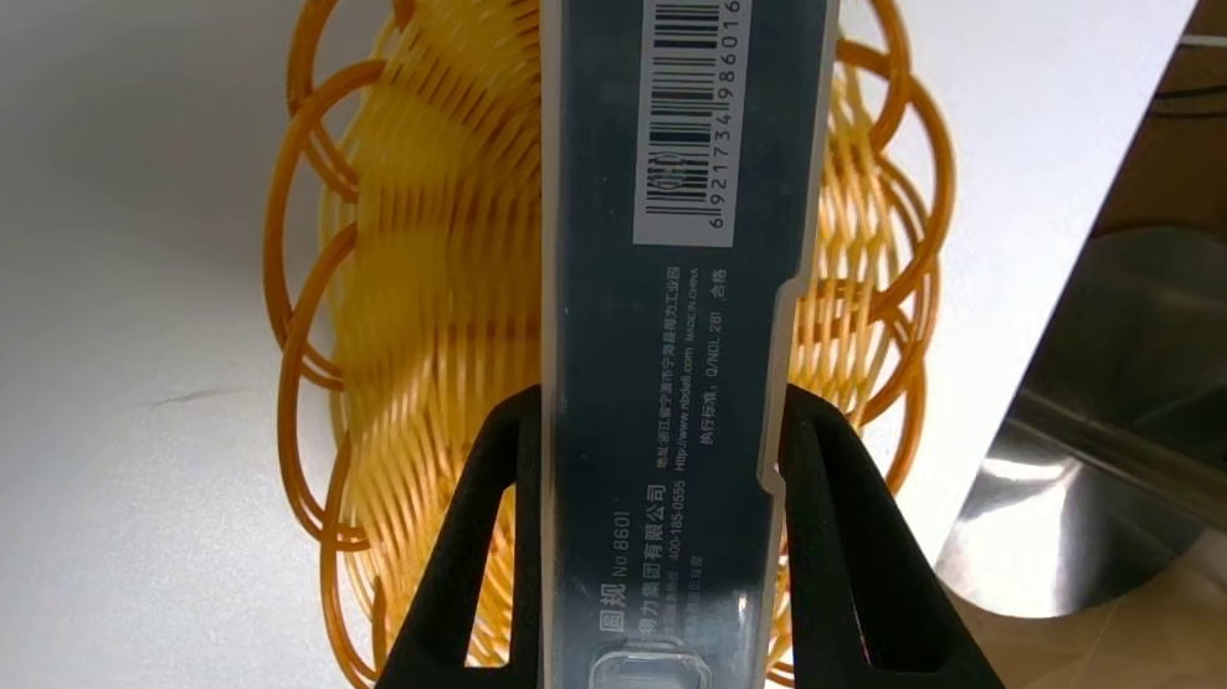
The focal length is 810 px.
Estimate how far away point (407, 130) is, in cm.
14.6
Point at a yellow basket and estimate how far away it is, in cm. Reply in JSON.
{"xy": [405, 309], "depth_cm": 15.7}
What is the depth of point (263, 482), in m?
0.191
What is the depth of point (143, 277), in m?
0.170
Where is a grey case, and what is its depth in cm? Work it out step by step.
Position in the image: (671, 373)
Edges: (543, 400), (784, 402)
Apparent size = sqrt((784 - 543)^2 + (402 - 400)^2) = 241 px
Real size: about 3.2 cm
Depth = focal length * real size / apparent size = 810 * 3.2 / 241 = 10.8 cm
